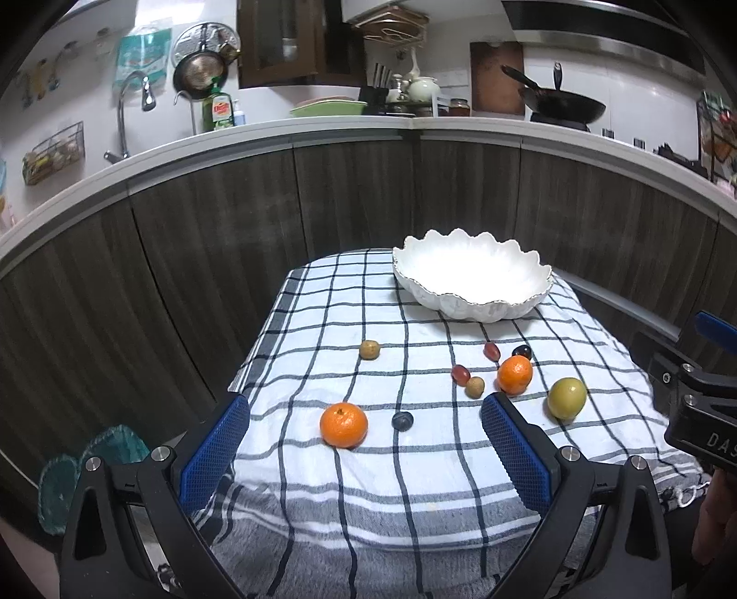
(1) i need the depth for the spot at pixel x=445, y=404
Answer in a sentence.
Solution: From the viewpoint of this photo, the spot at pixel x=445, y=404 is 296 mm away.
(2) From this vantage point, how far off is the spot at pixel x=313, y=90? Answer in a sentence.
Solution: From the lens, the spot at pixel x=313, y=90 is about 1006 mm away.
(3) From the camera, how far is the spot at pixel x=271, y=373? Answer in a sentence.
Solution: The distance from the camera to the spot at pixel x=271, y=373 is 350 mm.
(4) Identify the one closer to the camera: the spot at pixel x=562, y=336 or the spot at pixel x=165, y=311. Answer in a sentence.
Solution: Of the spot at pixel x=562, y=336 and the spot at pixel x=165, y=311, the one in front from the camera's view is the spot at pixel x=562, y=336.
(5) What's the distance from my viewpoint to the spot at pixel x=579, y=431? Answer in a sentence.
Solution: Seen from the camera, the spot at pixel x=579, y=431 lies at a depth of 229 mm.
